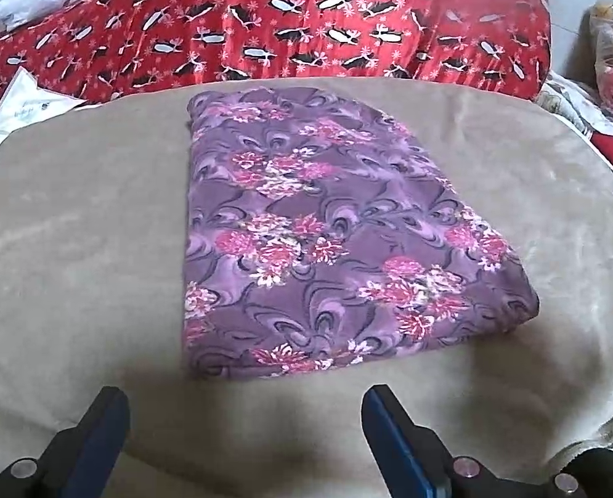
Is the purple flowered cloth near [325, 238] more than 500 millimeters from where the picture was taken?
no
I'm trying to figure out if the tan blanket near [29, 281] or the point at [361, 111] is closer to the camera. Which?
tan blanket near [29, 281]
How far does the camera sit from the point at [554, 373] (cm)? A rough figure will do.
21
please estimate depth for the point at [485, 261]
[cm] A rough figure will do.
23
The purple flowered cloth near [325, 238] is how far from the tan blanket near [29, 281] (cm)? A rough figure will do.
23
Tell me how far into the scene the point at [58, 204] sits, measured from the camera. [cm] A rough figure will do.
31
